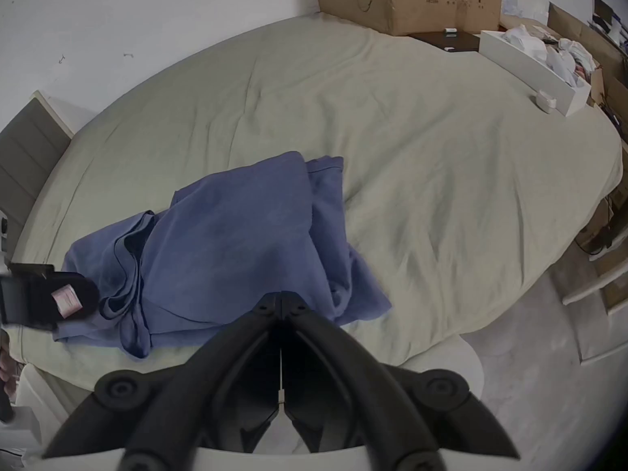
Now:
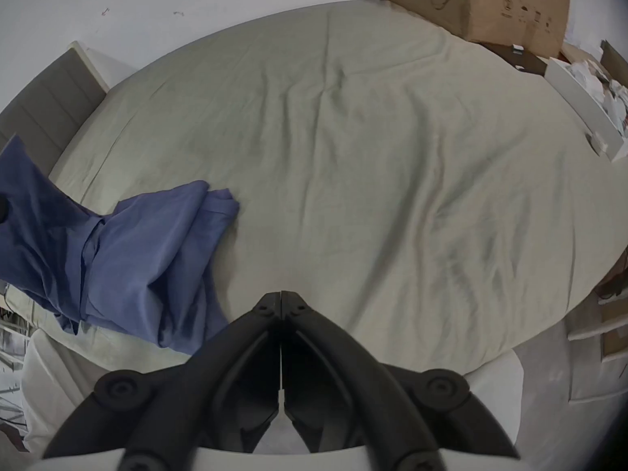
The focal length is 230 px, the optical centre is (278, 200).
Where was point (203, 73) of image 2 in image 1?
[149, 113]
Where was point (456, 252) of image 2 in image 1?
[360, 243]
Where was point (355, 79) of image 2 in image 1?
[272, 97]
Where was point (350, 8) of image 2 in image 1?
[284, 27]
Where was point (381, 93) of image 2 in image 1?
[294, 106]
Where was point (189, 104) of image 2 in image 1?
[135, 144]
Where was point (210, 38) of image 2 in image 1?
[159, 76]
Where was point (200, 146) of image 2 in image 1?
[141, 182]
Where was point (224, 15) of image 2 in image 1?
[171, 51]
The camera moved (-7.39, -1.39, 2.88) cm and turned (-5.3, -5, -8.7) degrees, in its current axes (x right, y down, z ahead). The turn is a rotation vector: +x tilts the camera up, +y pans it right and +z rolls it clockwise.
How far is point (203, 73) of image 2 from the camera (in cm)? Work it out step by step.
Same point in image 1: (149, 113)
Lens distortion: too large to triangulate
Estimated depth ≈ 51.9 cm
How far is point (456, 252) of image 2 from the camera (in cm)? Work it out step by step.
Same point in image 1: (360, 243)
Lens distortion: too large to triangulate
Estimated depth ≈ 15.9 cm
